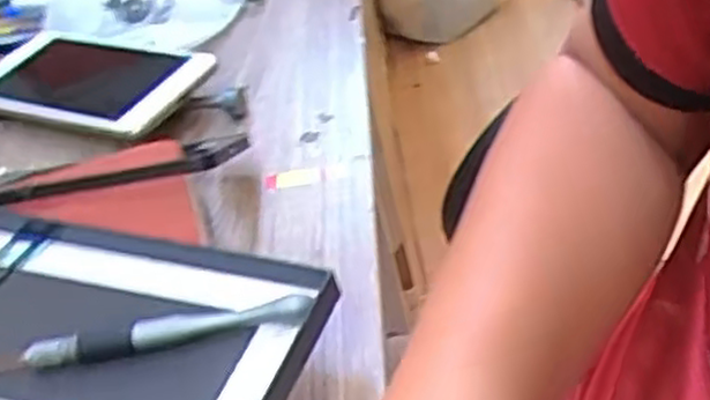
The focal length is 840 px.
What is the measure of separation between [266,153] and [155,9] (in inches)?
6.82

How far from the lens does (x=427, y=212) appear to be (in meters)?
1.820

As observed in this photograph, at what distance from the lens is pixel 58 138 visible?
0.537 metres

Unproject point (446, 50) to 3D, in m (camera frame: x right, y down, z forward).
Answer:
(0.207, -0.331, 1.870)

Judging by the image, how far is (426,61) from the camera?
184.5 centimetres

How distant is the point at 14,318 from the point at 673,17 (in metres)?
0.296

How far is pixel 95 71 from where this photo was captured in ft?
1.929

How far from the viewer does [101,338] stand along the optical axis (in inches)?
14.17

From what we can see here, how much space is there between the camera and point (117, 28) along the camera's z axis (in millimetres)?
612

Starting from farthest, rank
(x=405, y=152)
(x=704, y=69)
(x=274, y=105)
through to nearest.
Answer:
(x=405, y=152)
(x=274, y=105)
(x=704, y=69)

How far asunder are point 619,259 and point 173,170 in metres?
0.221

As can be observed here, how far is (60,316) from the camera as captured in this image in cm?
37.9

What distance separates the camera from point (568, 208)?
325 mm

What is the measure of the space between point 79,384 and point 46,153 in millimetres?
225

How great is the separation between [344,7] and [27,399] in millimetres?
365

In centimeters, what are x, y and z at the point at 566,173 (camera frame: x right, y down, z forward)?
(8.6, -1.1, 33.3)

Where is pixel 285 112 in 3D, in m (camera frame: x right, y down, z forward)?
(-0.039, -0.053, 0.532)

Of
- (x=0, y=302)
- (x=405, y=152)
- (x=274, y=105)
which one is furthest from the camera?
(x=405, y=152)

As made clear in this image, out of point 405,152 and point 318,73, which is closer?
point 318,73

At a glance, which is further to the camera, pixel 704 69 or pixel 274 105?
pixel 274 105

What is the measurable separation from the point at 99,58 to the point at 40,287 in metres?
0.232

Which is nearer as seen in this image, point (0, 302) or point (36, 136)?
point (0, 302)

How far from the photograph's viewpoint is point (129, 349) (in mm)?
356
